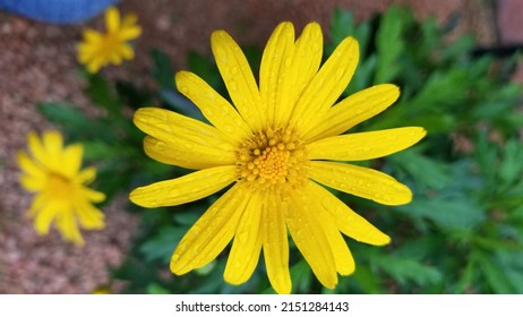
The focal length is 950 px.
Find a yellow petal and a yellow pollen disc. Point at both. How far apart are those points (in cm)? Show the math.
Yellow petal: at (365, 144), depth ≈ 19.1 cm
Yellow pollen disc: at (272, 159), depth ≈ 19.7 cm
Difference in the image plane ≈ 1.9 cm
Depth difference = 19.7 - 19.1 = 0.6 cm
Distance = √(difference in the image plane² + depth difference²) = √(1.9² + 0.6²) = 2.0 cm
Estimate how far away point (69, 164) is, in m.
0.273
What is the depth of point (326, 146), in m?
0.193
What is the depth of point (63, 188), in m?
0.279
